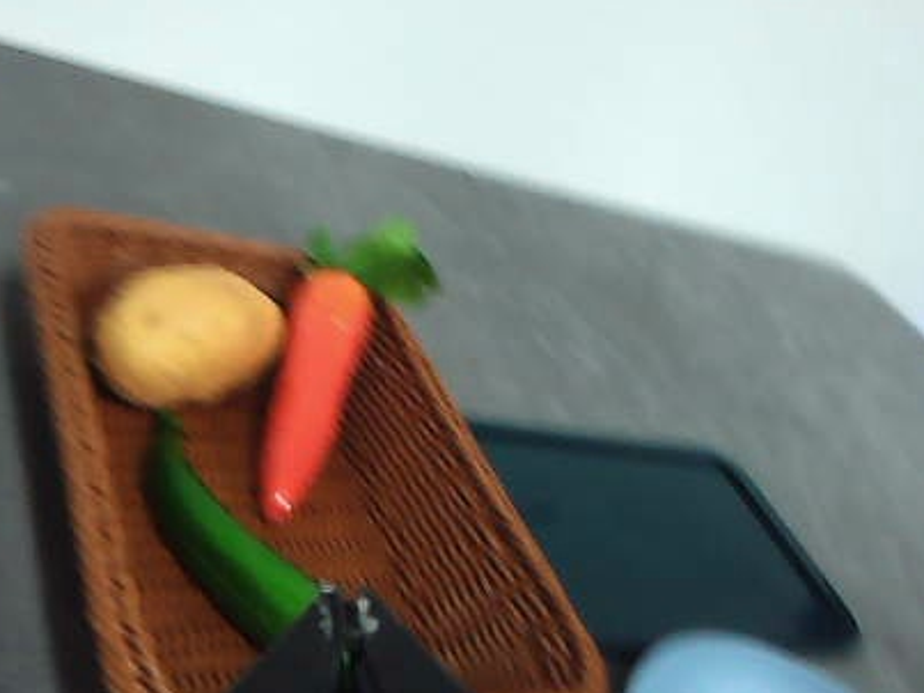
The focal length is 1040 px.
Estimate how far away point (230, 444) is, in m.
0.488
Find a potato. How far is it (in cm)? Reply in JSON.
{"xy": [186, 331], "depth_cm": 45.6}
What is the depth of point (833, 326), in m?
1.023
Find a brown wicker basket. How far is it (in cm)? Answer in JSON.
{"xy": [482, 554], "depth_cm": 44.3}
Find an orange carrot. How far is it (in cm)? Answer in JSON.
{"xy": [310, 386], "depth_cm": 47.7}
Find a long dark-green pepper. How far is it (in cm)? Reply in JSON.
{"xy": [221, 542], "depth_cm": 40.3}
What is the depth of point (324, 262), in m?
0.538
